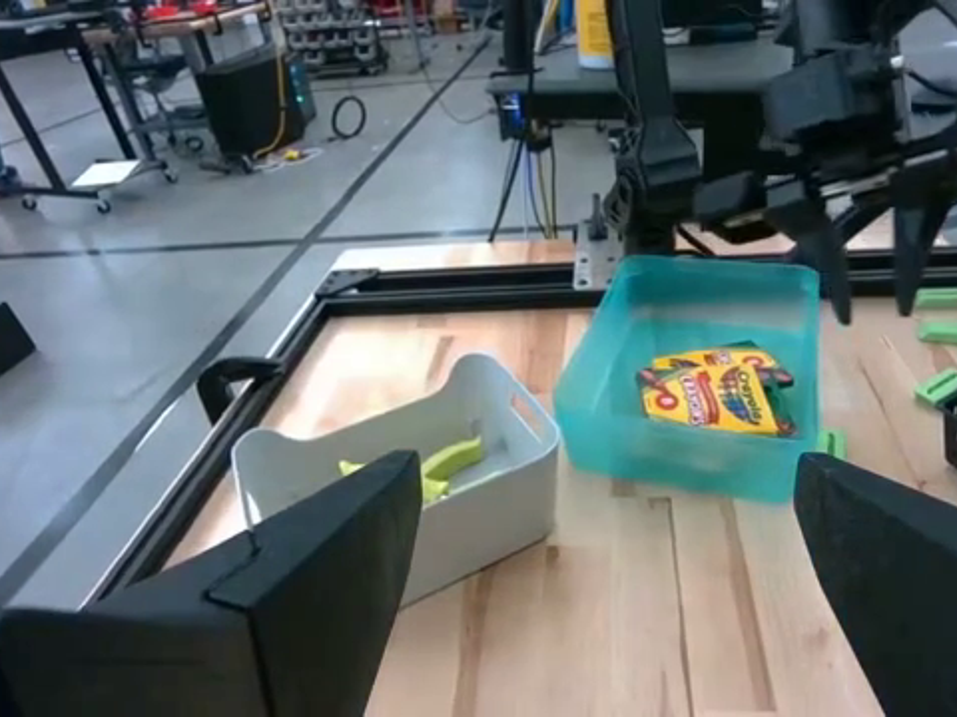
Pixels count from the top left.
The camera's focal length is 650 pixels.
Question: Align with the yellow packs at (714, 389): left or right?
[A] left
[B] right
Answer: B

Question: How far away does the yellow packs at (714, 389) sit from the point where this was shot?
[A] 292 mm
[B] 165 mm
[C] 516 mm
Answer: C

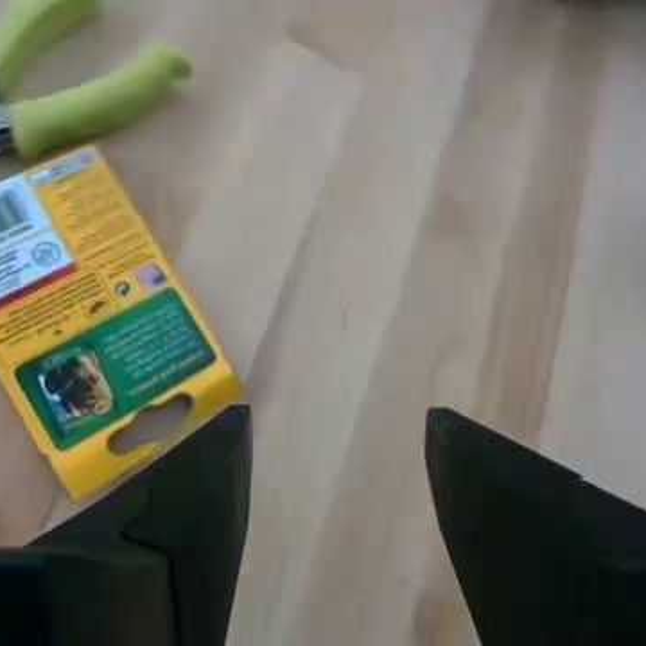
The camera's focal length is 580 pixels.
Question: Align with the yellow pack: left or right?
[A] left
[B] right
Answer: A

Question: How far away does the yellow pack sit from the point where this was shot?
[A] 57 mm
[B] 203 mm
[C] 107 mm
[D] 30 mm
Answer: B

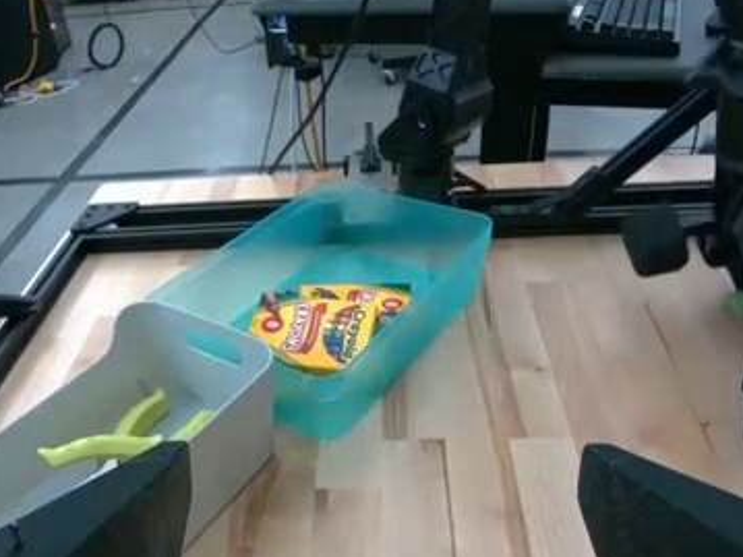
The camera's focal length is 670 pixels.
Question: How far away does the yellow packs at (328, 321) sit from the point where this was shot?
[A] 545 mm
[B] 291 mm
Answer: A

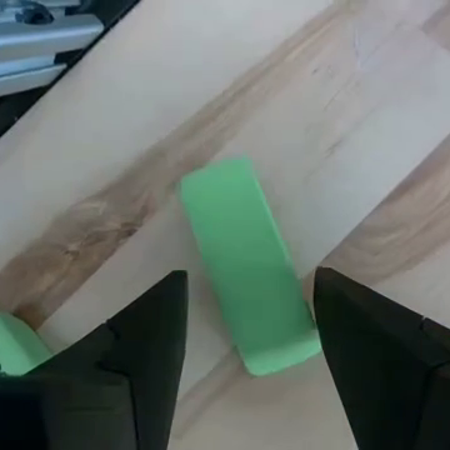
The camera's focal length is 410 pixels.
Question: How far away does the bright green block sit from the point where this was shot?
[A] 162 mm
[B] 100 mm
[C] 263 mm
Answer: B

